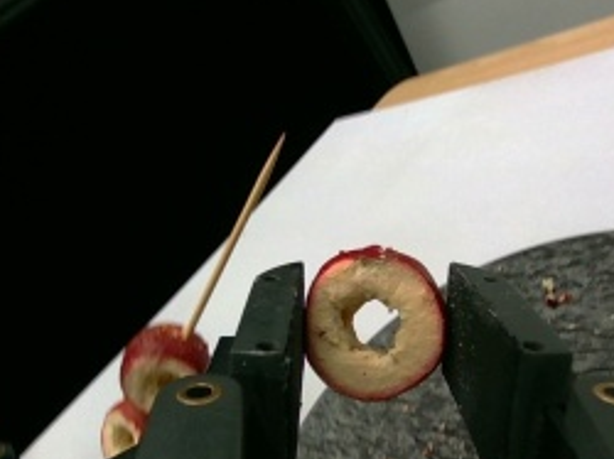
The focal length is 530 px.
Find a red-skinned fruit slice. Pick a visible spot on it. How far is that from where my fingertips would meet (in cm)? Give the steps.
Where the fingertips would meet: pixel (374, 320), depth ≈ 11.2 cm
Red-skinned fruit slice: pixel (367, 273), depth ≈ 10.3 cm
Forward = object depth - fingertip depth = 10.3 - 11.2 = -0.9 cm
Right of the fingertips ≈ -0.2 cm
Down from the fingertips ≈ -1.0 cm
Distance = √(forward² + right² + down²) = √((-0.9)² + (-0.2)² + (-1.0)²) = 1.4 cm
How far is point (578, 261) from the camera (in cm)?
20.4
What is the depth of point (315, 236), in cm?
42.1
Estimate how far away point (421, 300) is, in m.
0.102
